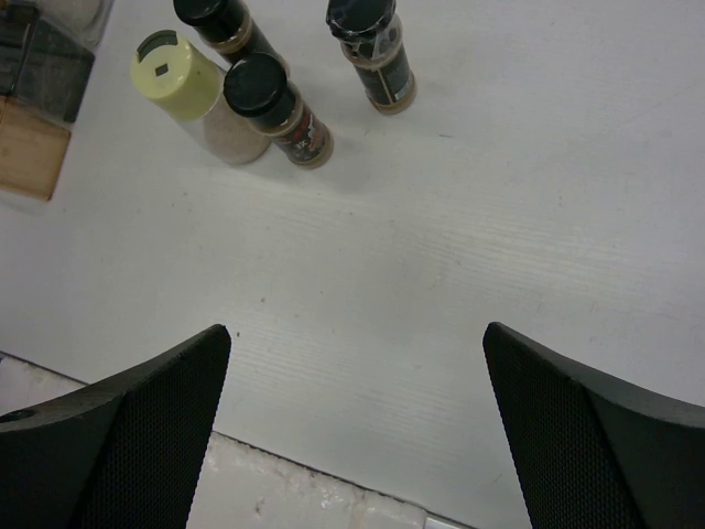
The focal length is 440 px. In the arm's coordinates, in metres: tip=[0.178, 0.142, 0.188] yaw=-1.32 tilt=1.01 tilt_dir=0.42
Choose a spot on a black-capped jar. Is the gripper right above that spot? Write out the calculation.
Black-capped jar: pixel (258, 90)
Where the gripper would land: (421, 322)
Gap right in the image ≈ -0.080 m
Gap up in the image ≈ 0.135 m
Image right, in the arm's axes = (cos(yaw), sin(yaw)) = (cos(-1.32), sin(-1.32)) = (0.248, -0.969)
Image up, in the arm's axes = (-sin(yaw), cos(yaw)) = (0.969, 0.248)
Move = gap right · image right + gap up · image up = -0.080 · (0.248, -0.969) + 0.135 · (0.969, 0.248) = (0.111, 0.111) m
New position = tip + move = (0.178, 0.142) + (0.111, 0.111) = (0.289, 0.253) m
Distance to move = √(0.111² + 0.111²) = 0.157 m
Lined up (within 0.02 m)? 0.157 ≥ 0.02, so no
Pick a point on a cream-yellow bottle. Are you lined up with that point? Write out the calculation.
Cream-yellow bottle: pixel (172, 74)
Where the gripper would land: (421, 322)
Gap right in the image ≈ -0.139 m
Gap up in the image ≈ 0.153 m
Image right, in the arm's axes = (cos(yaw), sin(yaw)) = (cos(-1.32), sin(-1.32)) = (0.248, -0.969)
Image up, in the arm's axes = (-sin(yaw), cos(yaw)) = (0.969, 0.248)
Move = gap right · image right + gap up · image up = -0.139 · (0.248, -0.969) + 0.153 · (0.969, 0.248) = (0.114, 0.173) m
New position = tip + move = (0.178, 0.142) + (0.114, 0.173) = (0.292, 0.315) m
Distance to move = √(0.114² + 0.173²) = 0.207 m
Lined up (within 0.02 m)? 0.207 ≥ 0.02, so no
